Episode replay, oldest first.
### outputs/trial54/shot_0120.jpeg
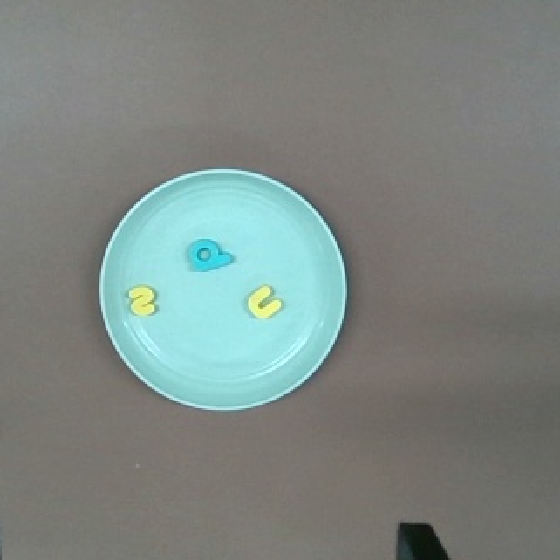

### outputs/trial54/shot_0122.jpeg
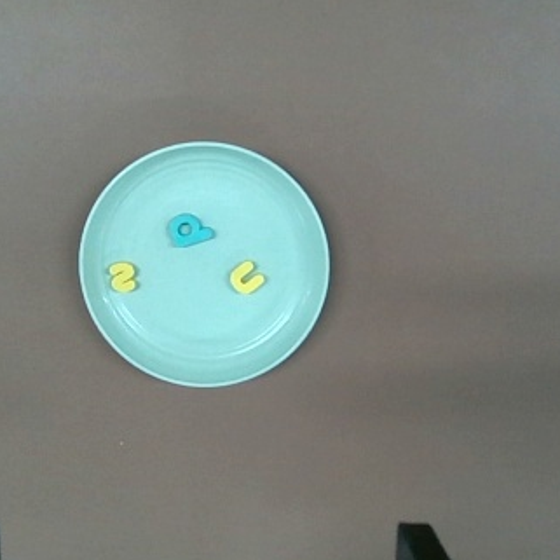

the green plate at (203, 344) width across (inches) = 8
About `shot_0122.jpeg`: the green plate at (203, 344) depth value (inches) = 23
